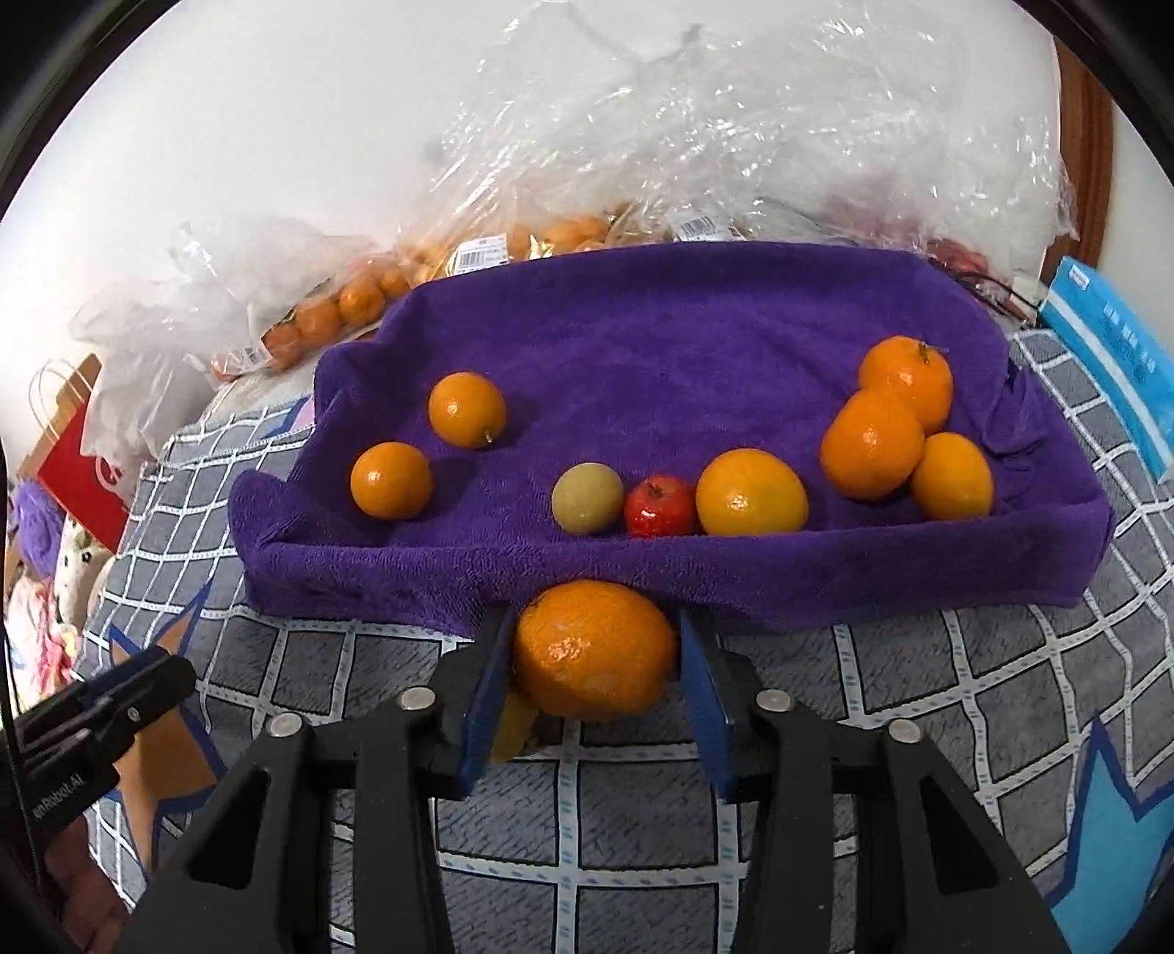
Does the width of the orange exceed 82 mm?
no
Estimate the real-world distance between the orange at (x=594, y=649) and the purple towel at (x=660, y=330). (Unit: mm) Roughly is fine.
185
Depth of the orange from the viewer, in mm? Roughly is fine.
98
